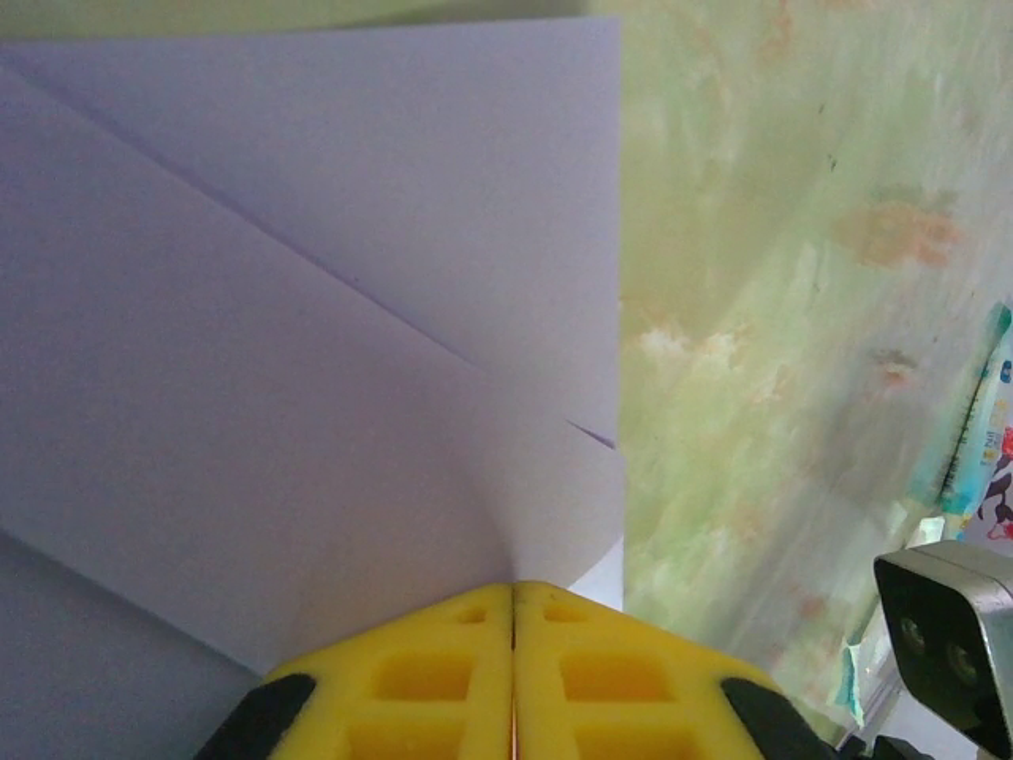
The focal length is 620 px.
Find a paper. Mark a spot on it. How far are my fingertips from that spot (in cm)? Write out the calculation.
Where the fingertips would meet: at (513, 574), depth ≈ 9.5 cm
Paper: at (241, 447), depth ≈ 5.8 cm
Forward = object depth − fingertip depth = 5.8 − 9.5 = -3.7 cm
Right of the fingertips ≈ -2.6 cm
Down from the fingertips ≈ -2.3 cm
Total distance = √(forward² + right² + down²) = √((-3.7)² + (-2.6)² + (-2.3)²) = 5.1 cm
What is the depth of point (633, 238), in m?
0.093
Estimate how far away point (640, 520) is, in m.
0.119
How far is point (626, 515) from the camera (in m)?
0.114
